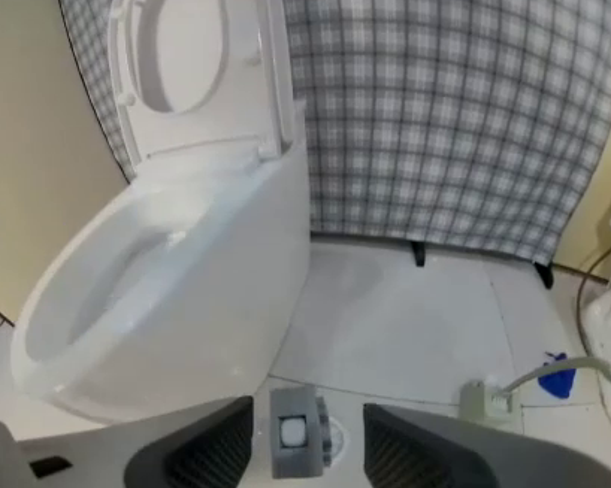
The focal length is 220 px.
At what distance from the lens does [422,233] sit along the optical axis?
750mm

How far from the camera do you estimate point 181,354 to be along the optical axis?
8.81 inches

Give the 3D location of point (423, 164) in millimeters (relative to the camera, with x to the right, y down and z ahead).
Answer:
(334, -239, 613)

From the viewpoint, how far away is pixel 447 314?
60.1 centimetres

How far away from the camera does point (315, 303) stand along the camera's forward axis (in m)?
0.692

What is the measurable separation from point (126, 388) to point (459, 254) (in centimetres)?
99.8

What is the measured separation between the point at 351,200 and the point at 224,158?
46.0 centimetres

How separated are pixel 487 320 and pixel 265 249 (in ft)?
2.284

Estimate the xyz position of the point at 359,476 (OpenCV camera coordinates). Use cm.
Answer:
(11.9, 48.9, 31.4)

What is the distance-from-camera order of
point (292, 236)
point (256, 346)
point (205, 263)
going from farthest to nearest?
1. point (292, 236)
2. point (256, 346)
3. point (205, 263)

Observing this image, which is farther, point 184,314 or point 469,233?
point 469,233

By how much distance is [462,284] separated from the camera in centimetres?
67.5

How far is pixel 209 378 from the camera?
0.922ft

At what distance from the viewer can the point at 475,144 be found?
0.526m

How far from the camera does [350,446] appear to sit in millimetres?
369

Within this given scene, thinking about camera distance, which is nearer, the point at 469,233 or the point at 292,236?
the point at 292,236

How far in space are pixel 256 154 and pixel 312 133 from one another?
320mm

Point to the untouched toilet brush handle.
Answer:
(293,435)
